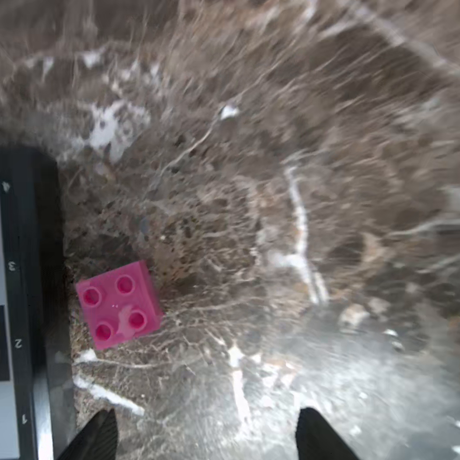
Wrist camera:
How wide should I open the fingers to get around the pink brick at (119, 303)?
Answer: roughly 3.4 cm
